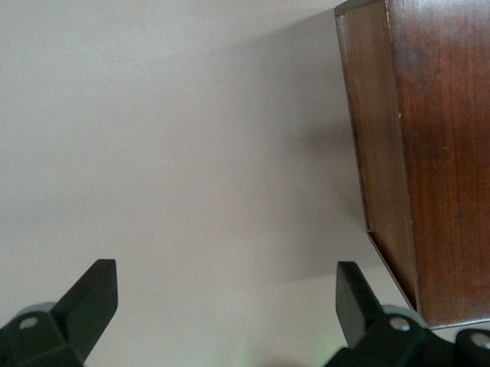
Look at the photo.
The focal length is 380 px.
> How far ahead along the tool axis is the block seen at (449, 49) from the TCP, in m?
0.164
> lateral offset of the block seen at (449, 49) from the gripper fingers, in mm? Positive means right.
180
